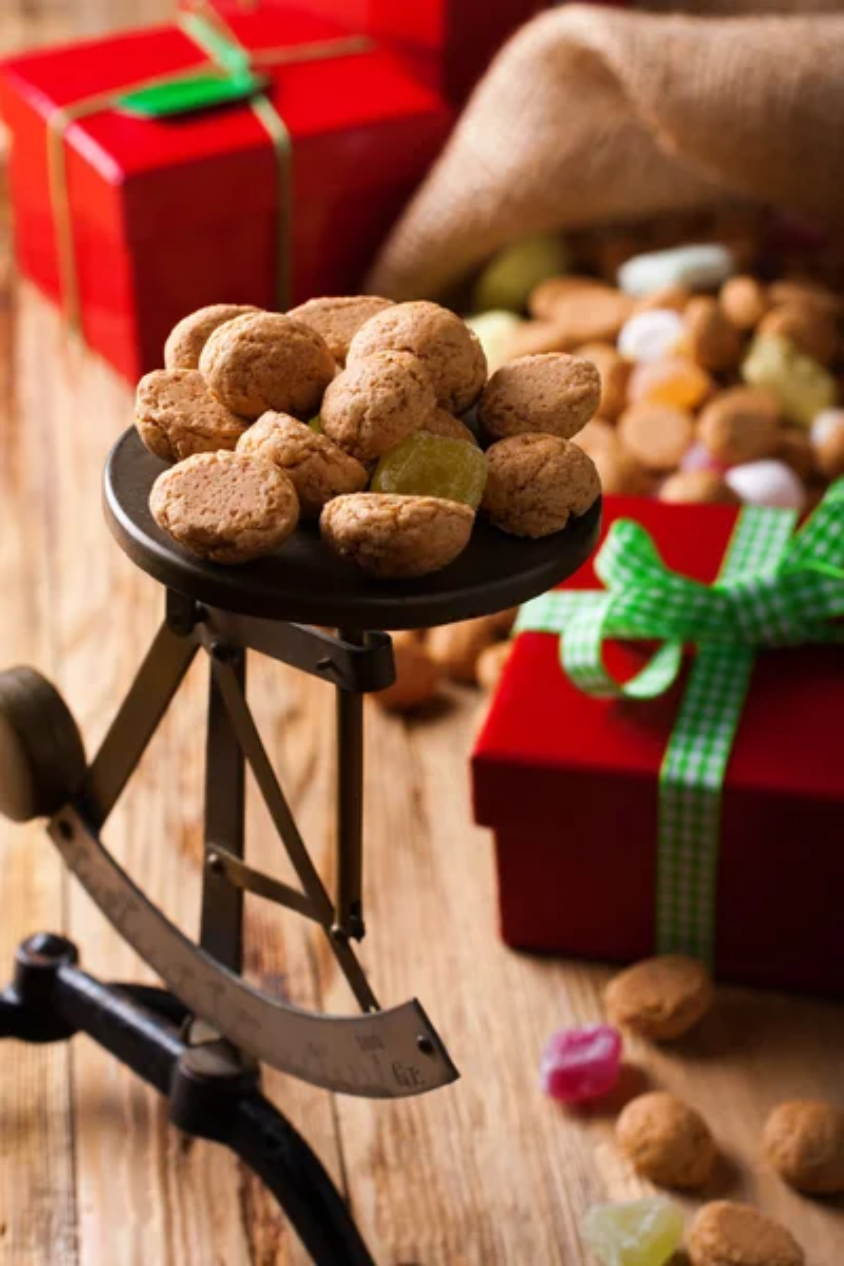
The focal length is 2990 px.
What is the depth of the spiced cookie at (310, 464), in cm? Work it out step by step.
Edge pixels: (262, 416), (346, 494)
Physical size: about 1.9 cm
Size in the image = sqrt((346 - 262)^2 + (494 - 416)^2) = 115 px
Depth = focal length * physical size / size in the image = 2990 * 1.9 / 115 = 49.4 cm
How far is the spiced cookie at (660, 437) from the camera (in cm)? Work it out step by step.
Edge pixels: (617, 432), (693, 432)
Physical size: about 2.0 cm
Size in the image = 693 - 617 = 76 px
Depth = focal length * physical size / size in the image = 2990 * 2.0 / 76 = 78.7 cm
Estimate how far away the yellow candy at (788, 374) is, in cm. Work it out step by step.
Edge pixels: (751, 344), (830, 409)
Physical size: about 2.8 cm
Size in the image = sqrt((830 - 751)^2 + (409 - 344)^2) = 102 px
Depth = focal length * physical size / size in the image = 2990 * 2.8 / 102 = 82.1 cm
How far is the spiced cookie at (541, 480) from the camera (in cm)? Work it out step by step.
Edge pixels: (484, 491), (601, 492)
Physical size: about 2.0 cm
Size in the image = sqrt((601 - 484)^2 + (492 - 491)^2) = 117 px
Depth = focal length * physical size / size in the image = 2990 * 2.0 / 117 = 51.1 cm
